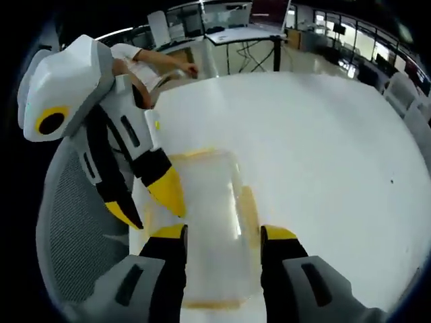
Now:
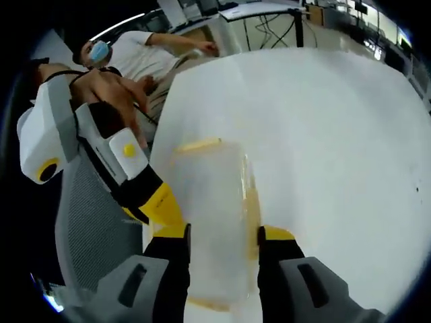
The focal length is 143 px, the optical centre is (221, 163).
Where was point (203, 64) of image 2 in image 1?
[187, 85]
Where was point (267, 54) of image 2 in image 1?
[247, 76]
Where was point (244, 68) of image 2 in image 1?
[228, 89]
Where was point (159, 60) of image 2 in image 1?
[144, 77]
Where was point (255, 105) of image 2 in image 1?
[239, 120]
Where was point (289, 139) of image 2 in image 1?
[271, 147]
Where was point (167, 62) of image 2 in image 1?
[150, 80]
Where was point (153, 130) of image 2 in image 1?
hidden
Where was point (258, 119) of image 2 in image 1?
[243, 131]
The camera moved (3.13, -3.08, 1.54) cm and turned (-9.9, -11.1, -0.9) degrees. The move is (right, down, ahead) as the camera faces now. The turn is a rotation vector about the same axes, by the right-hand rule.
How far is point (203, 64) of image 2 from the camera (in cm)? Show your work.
Match in image 1: (187, 85)
Lens distortion: too large to triangulate
Estimated depth ≈ 38.7 cm
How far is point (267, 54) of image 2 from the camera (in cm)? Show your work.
Match in image 1: (247, 76)
Lens distortion: too large to triangulate
Estimated depth ≈ 31.8 cm
